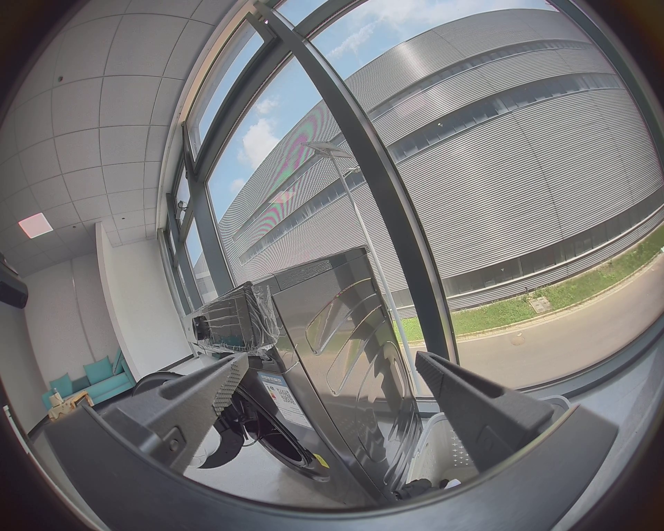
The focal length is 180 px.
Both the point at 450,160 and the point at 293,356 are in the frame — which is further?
the point at 450,160

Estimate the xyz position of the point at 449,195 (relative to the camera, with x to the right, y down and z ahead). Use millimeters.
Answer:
(355, -210, 467)

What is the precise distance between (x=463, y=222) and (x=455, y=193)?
0.301 ft

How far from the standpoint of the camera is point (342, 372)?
0.287 metres

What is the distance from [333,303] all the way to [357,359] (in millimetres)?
126

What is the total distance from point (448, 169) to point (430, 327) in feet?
1.541

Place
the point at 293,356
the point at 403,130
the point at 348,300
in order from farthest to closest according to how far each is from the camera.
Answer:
the point at 403,130 → the point at 348,300 → the point at 293,356

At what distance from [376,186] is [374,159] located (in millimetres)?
78

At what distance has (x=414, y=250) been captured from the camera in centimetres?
44.0

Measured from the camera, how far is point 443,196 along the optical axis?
0.477 meters

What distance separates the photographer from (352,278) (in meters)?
0.373

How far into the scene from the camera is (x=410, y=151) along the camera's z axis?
489mm

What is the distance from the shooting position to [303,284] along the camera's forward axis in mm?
268

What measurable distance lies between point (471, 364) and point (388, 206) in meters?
0.654

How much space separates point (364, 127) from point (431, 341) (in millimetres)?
657

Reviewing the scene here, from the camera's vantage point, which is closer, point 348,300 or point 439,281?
point 348,300

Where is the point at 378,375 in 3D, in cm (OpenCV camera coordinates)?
(10.7, 25.7, 36.8)

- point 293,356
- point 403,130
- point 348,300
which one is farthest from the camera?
point 403,130

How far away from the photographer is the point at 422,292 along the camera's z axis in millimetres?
446

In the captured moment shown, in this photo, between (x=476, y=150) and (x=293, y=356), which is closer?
(x=293, y=356)

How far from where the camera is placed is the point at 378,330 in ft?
1.329

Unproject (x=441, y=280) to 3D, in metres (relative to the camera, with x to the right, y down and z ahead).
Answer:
(0.354, 0.052, 0.530)

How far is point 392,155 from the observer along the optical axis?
0.520 meters
